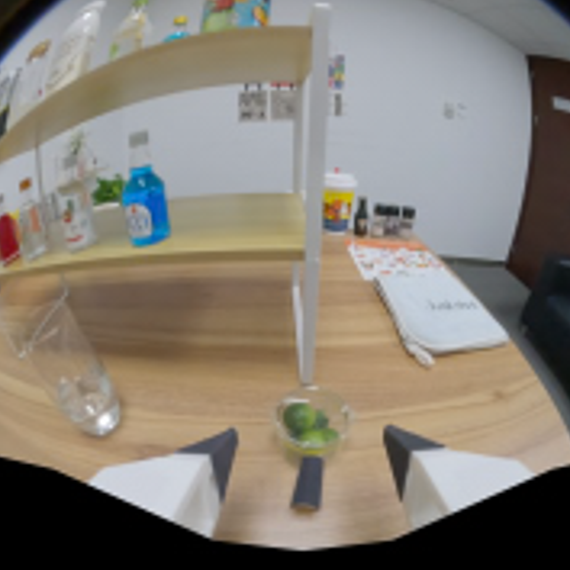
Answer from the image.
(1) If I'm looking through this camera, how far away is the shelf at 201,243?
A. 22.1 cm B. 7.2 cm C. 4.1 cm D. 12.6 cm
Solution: A
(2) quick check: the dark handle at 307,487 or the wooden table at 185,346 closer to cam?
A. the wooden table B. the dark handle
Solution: B
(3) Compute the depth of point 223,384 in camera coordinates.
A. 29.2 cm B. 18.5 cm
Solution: A
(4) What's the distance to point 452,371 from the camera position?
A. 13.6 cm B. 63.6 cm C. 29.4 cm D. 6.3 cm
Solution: C
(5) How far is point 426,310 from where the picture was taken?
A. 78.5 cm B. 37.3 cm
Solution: B
